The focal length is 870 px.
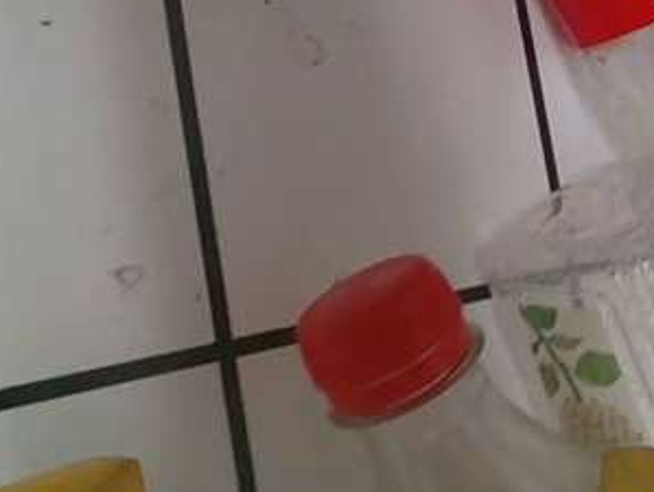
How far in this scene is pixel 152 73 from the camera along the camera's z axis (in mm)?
177

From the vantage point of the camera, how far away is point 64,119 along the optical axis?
168mm

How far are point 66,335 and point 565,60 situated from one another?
0.498 ft

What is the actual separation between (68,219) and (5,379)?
0.031m

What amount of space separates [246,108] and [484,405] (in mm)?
91

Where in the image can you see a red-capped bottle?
(410, 390)

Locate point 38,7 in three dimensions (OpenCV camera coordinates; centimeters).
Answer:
(-5.6, -4.7, 16.7)

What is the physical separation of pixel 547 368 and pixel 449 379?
56 millimetres

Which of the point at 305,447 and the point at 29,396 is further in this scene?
the point at 305,447

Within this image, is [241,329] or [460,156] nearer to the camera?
[241,329]

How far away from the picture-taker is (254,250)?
185 mm

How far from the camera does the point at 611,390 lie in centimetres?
18.1

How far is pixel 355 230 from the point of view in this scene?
0.650 ft

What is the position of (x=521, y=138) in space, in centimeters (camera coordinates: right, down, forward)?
(5.2, -2.8, 22.6)

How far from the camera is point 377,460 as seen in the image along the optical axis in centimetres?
19.6

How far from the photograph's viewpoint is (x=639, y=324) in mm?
172

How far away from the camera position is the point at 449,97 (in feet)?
0.705
